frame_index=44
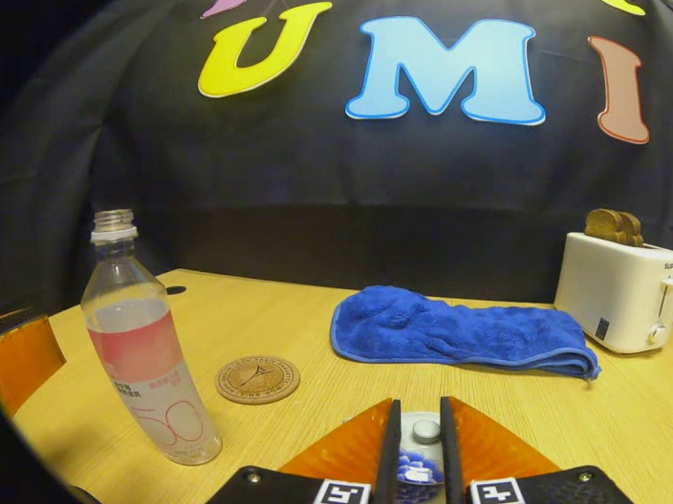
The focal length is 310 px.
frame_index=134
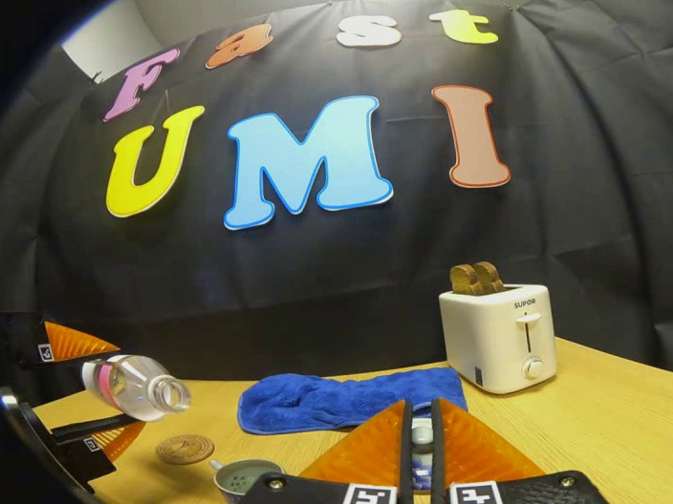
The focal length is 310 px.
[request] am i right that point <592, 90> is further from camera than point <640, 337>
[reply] yes
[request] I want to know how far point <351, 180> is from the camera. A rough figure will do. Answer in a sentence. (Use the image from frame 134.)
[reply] Point <351, 180> appears at a camera distance of 67 cm.
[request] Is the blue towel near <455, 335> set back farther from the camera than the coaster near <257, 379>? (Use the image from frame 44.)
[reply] yes
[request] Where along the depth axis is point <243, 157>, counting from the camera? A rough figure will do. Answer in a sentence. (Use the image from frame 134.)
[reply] Looking through the camera, point <243, 157> is about 72 cm away.
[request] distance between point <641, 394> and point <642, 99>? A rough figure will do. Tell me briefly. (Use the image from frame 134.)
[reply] Straight-line distance, point <641, 394> to point <642, 99>: 69 cm.
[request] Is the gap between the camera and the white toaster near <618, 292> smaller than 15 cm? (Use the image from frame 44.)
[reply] no
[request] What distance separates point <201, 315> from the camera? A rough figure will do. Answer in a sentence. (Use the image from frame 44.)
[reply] From where the picture was taken, point <201, 315> is about 49 cm away.
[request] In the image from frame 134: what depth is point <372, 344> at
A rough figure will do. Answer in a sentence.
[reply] Measured from the camera, point <372, 344> is 63 cm away.
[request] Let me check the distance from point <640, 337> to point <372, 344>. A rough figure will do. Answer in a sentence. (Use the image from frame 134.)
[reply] The vector from point <640, 337> to point <372, 344> has a length of 61 cm.
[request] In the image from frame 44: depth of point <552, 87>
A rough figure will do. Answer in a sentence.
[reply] The picture puts point <552, 87> at a depth of 44 cm.
